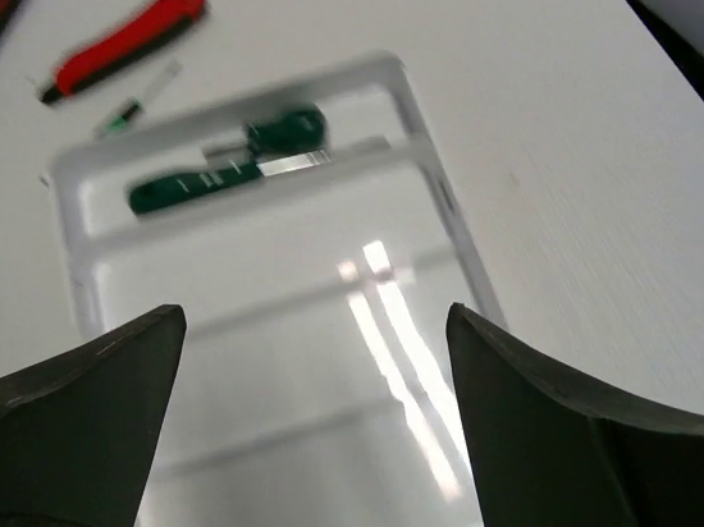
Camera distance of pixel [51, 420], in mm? 80 millimeters.
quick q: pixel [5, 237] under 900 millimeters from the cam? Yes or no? Yes.
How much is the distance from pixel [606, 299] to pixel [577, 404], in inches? 12 inches.
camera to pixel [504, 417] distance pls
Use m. 0.10 meters.
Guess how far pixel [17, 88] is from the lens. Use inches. 16 inches.
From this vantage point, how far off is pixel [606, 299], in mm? 354 millimeters.
